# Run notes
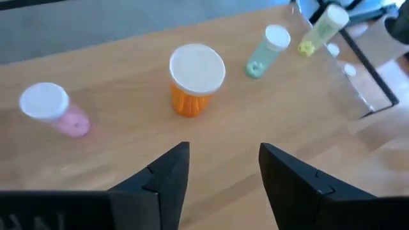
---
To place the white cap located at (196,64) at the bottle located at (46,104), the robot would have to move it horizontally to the left in the image.
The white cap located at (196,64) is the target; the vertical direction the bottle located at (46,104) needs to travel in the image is up.
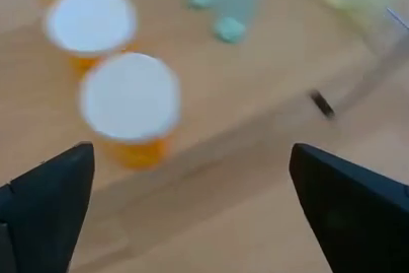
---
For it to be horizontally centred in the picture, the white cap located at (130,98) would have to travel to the right.
